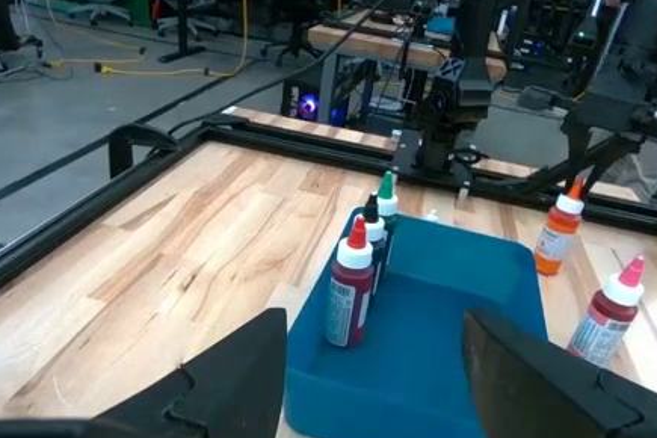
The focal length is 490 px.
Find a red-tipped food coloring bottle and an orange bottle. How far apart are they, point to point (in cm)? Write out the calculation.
Red-tipped food coloring bottle: pixel (352, 266), depth ≈ 38.7 cm
Orange bottle: pixel (564, 221), depth ≈ 54.9 cm
Difference in the image plane ≈ 24.8 cm
Depth difference = 54.9 - 38.7 = 16.2 cm
Total distance = sqrt(difference in the image plane^2 + depth difference^2) = sqrt(24.8^2 + 16.2^2) = 29.6 cm
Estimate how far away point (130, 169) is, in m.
0.636
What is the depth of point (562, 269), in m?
0.603
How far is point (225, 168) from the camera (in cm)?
71.7
